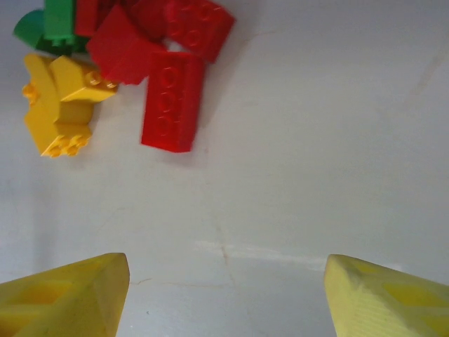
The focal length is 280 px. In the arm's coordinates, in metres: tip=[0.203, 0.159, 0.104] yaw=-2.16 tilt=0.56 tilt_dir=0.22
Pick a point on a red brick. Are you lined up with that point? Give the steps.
Red brick: pixel (172, 98)
Going straight down, the gripper lands at: (285, 209)
Offset right in the picture ≈ -0.070 m
Offset up in the picture ≈ 0.071 m
Picture right, in the arm's axes = (cos(yaw), sin(yaw)) = (cos(-2.16), sin(-2.16)) = (-0.556, -0.831)
Picture up, in the arm's axes = (-sin(yaw), cos(yaw)) = (0.831, -0.556)
Move = offset right · picture right + offset up · picture up = -0.070 · (-0.556, -0.831) + 0.071 · (0.831, -0.556) = (0.098, 0.019) m
Goal = tip + move = (0.203, 0.159) + (0.098, 0.019) = (0.301, 0.178) m
Distance to move = √(0.098² + 0.019²) = 0.100 m
Lined up (within 0.02 m)? 0.100 ≥ 0.02, so no
